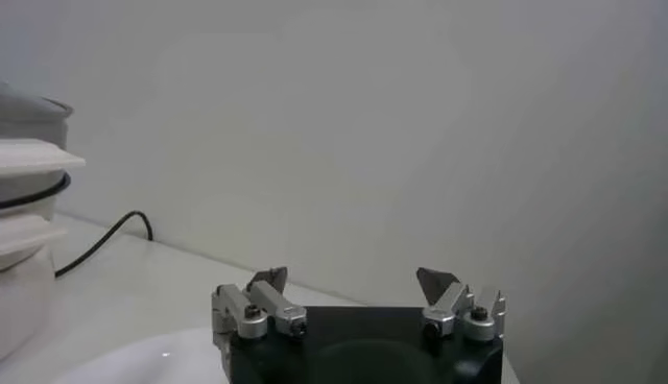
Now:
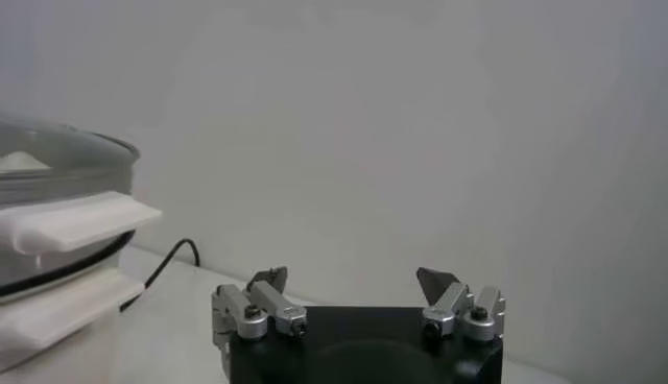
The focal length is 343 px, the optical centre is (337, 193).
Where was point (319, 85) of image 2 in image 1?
[270, 64]
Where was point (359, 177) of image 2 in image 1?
[306, 155]
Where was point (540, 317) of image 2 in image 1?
[471, 289]
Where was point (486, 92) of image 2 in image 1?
[424, 75]
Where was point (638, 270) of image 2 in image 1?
[556, 244]
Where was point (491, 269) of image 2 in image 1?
[427, 244]
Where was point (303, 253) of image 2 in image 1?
[252, 227]
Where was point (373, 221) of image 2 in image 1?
[319, 197]
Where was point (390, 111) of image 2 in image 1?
[336, 91]
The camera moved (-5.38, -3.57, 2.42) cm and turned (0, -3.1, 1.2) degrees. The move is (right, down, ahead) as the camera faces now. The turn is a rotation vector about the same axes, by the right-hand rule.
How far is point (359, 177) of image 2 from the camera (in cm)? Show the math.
In image 1: (306, 155)
Lens distortion: small
With the camera's turn undone = (306, 155) rotated by (0, 3.1, -1.2) degrees = (324, 156)
Parallax in x = 324 - 359 = -35 px
Pixels from centre = 324 - 337 = -13 px
Depth = (focal length * move right - pixels from centre * move ahead) / parallax = (343 * (-5.38) - (-13) * 2.42) / (-35) = (-1845.34 - (-31.46)) / (-35) = -1813.88 / (-35) = 51.8 cm
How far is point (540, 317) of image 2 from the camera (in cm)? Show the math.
In image 1: (471, 289)
Lens distortion: small
With the camera's turn undone = (471, 289) rotated by (0, 3.1, -1.2) degrees = (495, 288)
Parallax in x = 495 - 540 = -45 px
Pixels from centre = 495 - 337 = 158 px
Depth = (focal length * move right - pixels from centre * move ahead) / parallax = (343 * (-5.38) - 158 * 2.42) / (-45) = (-1845.34 - 382.36) / (-45) = -2227.7 / (-45) = 49.5 cm
